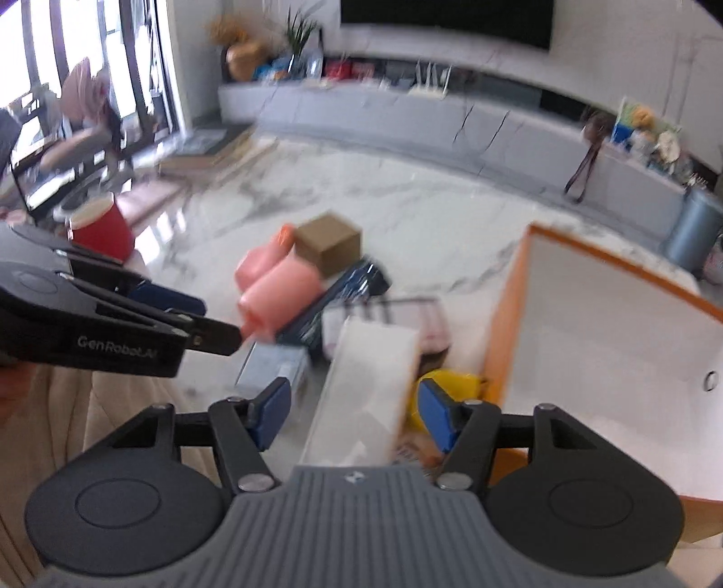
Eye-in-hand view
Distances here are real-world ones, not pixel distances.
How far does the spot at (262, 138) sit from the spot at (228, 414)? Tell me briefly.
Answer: That's roughly 768 mm.
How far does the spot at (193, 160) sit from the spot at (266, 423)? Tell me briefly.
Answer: That's roughly 631 mm.
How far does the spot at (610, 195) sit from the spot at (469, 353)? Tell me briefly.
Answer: That's roughly 1635 mm.
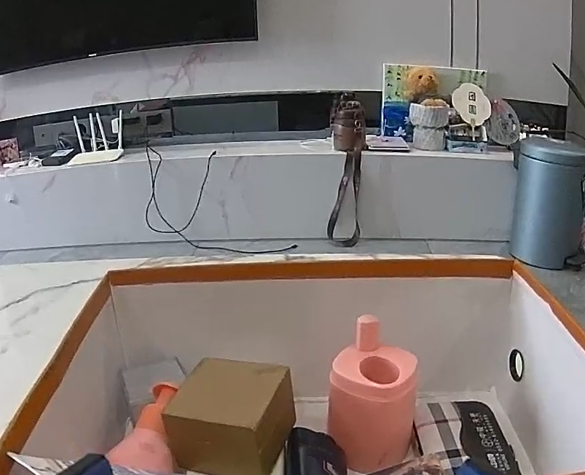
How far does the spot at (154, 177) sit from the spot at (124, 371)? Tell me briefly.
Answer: That's roughly 1553 mm.
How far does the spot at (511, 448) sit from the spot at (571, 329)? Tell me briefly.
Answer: That's roughly 95 mm.
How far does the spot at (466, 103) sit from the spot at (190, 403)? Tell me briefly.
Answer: That's roughly 1854 mm.
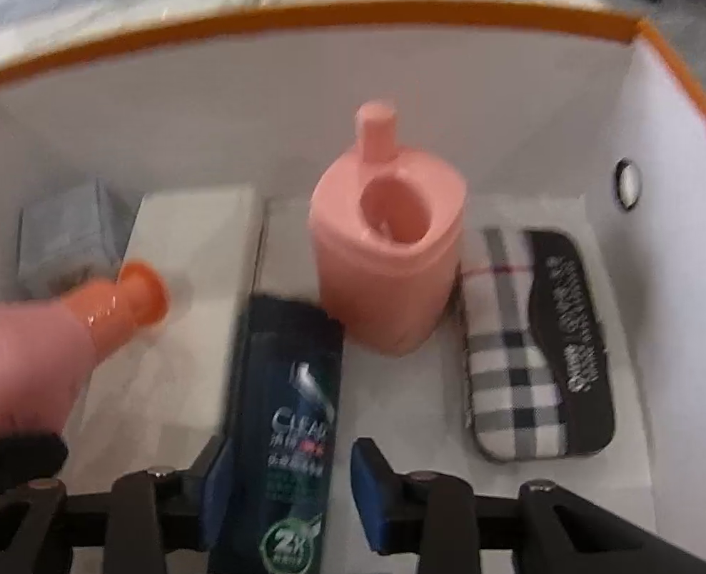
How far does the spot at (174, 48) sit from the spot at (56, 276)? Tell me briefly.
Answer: That's roughly 112 mm.
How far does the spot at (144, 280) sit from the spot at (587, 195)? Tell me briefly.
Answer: That's roughly 216 mm.
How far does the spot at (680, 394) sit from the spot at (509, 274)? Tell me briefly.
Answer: That's roughly 88 mm.
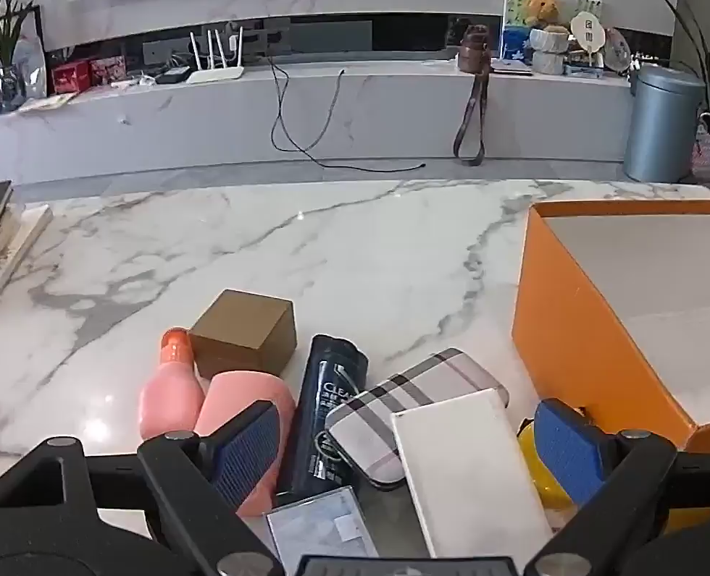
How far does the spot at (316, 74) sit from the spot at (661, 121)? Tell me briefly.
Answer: That's roughly 1172 mm.
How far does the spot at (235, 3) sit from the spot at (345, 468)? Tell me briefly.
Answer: That's roughly 1935 mm.
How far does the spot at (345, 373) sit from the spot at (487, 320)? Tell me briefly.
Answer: That's roughly 150 mm.
